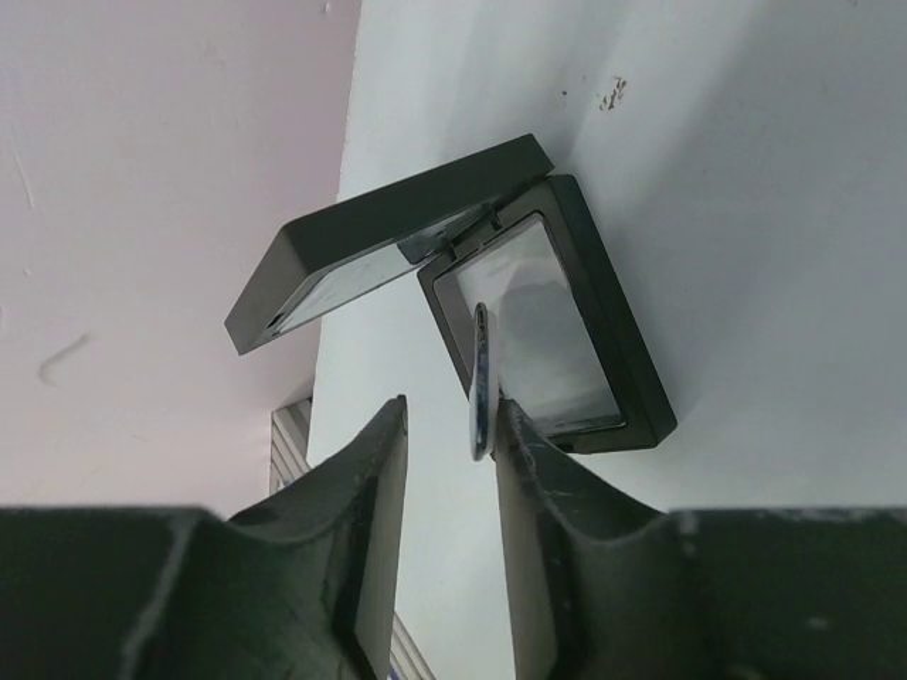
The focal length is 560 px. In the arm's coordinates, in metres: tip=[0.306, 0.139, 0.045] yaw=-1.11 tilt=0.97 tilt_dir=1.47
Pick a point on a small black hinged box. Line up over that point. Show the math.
Small black hinged box: pixel (499, 233)
Where the gripper would land: (520, 379)
Gap right in the image ≈ -0.007 m
Gap up in the image ≈ 0.042 m
Image right, in the arm's axes = (cos(yaw), sin(yaw)) = (cos(-1.11), sin(-1.11)) = (0.445, -0.896)
Image up, in the arm's axes = (-sin(yaw), cos(yaw)) = (0.896, 0.445)
Move = gap right × image right + gap up × image up = -0.007 × (0.445, -0.896) + 0.042 × (0.896, 0.445) = (0.035, 0.025) m
New position = tip + move = (0.306, 0.139) + (0.035, 0.025) = (0.341, 0.164) m
Distance to move = √(0.035² + 0.025²) = 0.043 m
Lined up before moving (within 0.02 m)? 0.043 ≥ 0.02, so no
